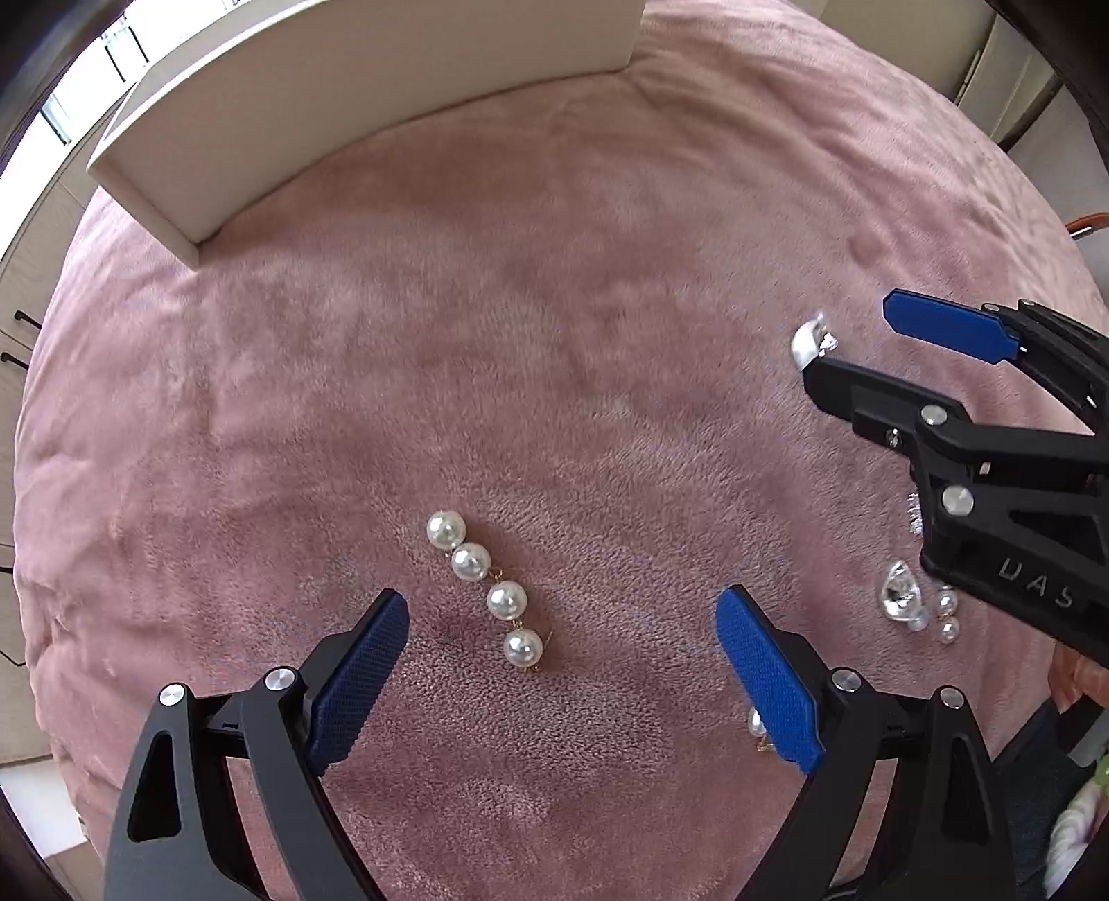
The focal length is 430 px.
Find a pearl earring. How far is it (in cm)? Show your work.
Position in the image: (471, 561)
Edge pixels: (441, 511), (539, 660)
Apparent size = sqrt((539 - 441)^2 + (660 - 511)^2) = 178 px
Actual size ≈ 5.2 cm
Depth = focal length * actual size / apparent size = 430 * 5.2 / 178 = 12.6 cm
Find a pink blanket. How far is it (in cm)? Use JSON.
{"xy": [529, 311], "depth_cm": 13.5}
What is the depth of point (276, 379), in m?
0.128
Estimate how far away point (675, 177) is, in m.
0.148
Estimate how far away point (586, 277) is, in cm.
13.7
